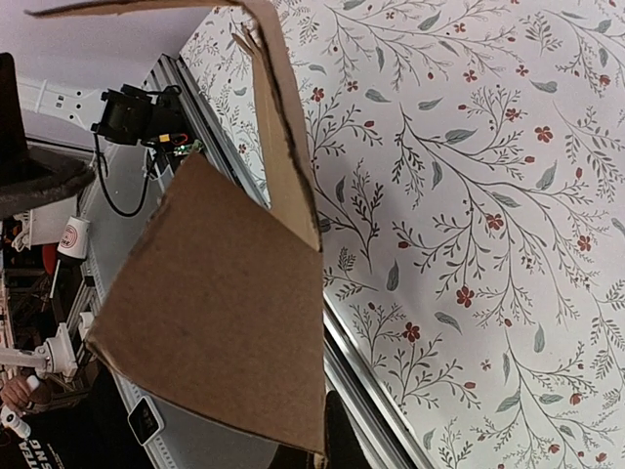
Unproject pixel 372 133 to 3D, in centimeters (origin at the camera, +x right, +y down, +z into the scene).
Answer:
(6.2, -10.5, 33.9)

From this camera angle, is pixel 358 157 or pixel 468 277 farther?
pixel 358 157

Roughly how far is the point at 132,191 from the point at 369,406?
1.891 ft

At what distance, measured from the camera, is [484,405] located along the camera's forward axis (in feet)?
0.855

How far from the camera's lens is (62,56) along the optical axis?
0.467m

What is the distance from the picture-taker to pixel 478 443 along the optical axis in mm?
258

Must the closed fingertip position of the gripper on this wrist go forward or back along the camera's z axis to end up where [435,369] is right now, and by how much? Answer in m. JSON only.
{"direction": "forward", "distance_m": 0.198}

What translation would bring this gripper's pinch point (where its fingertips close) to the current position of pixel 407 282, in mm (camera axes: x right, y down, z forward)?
(90, -4, 219)

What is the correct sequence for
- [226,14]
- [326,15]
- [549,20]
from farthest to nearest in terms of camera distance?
[226,14], [326,15], [549,20]

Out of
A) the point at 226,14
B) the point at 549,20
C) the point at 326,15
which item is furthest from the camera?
the point at 226,14

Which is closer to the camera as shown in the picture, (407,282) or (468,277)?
(468,277)

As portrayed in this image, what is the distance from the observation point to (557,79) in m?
0.236

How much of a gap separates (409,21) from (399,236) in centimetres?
24.7

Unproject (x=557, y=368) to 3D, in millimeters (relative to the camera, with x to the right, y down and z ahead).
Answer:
(220, 123, 228)

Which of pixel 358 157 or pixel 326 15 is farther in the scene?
pixel 326 15

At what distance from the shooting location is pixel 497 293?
266 mm

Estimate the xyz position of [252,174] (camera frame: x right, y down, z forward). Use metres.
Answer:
(-0.080, -0.076, 0.425)

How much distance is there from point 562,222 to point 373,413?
0.270 metres

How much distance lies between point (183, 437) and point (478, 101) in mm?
674

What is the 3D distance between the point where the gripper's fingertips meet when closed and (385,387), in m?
0.258

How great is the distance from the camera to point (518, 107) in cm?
25.9

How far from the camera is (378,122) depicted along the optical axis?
33.6cm

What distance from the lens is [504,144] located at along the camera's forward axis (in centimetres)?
26.7

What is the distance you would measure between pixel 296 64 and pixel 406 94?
0.162m

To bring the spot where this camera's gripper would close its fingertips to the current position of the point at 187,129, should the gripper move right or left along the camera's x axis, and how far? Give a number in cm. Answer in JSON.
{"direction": "left", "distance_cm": 20.6}

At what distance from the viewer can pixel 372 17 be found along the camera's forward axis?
1.123 feet

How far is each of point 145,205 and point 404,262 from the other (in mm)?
482
